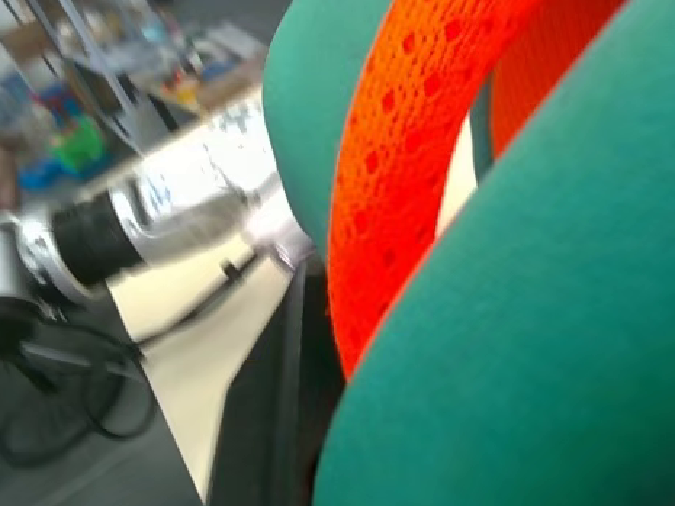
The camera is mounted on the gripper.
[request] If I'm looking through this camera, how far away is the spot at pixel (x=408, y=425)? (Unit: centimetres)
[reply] 5.3
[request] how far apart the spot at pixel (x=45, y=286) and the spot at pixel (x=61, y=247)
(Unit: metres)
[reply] 0.026
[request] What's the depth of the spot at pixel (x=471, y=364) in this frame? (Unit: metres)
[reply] 0.050
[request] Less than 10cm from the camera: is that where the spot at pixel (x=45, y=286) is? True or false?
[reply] false
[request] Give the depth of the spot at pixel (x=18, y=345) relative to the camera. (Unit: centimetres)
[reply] 33.9
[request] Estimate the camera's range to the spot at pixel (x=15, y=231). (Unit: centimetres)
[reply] 33.3
